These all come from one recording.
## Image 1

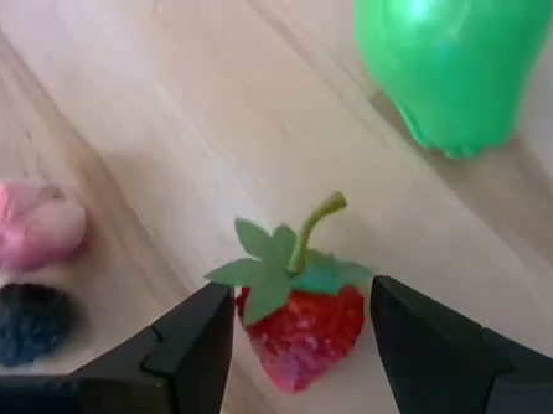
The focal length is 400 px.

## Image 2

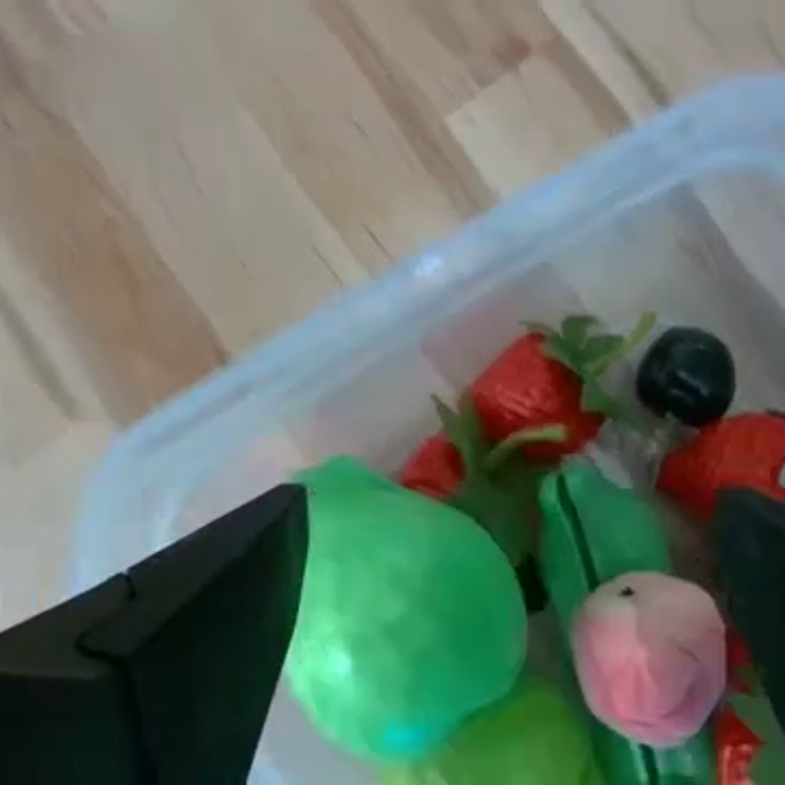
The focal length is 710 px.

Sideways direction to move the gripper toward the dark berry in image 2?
right
